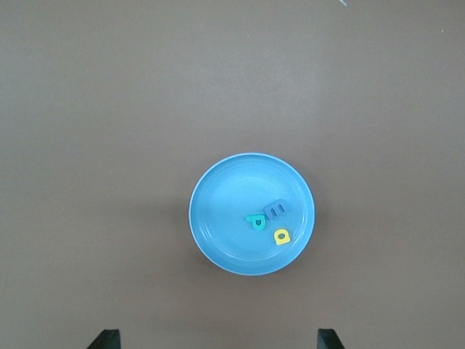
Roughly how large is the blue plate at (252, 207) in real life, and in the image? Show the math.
Real size ≈ 19.7 cm
Edges: (189, 214), (314, 214)
Apparent size = 314 - 189 = 125 px
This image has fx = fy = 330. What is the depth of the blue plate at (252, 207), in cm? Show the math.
Distance = focal length × real size / apparent size = 330 × 19.7 / 125 = 52.0 cm
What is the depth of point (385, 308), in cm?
57.9
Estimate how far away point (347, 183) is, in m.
0.535
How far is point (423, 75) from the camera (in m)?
0.499
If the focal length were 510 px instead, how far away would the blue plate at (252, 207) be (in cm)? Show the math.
Distance = focal length × real size / apparent size = 510 × 19.7 / 125 = 80.4 cm
